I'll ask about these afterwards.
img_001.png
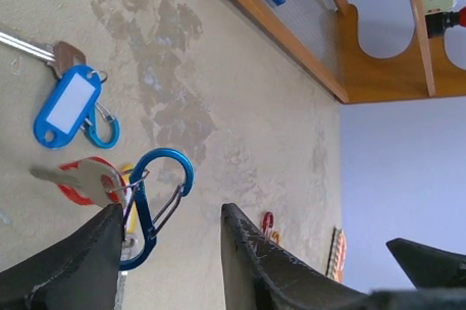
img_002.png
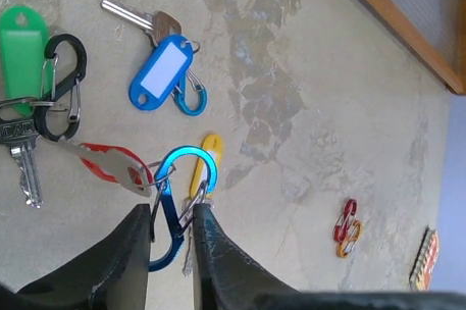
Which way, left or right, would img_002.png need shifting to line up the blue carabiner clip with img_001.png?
Left
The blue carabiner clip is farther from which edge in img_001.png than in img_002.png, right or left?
Right
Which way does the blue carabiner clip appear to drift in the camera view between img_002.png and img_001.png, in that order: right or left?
Left
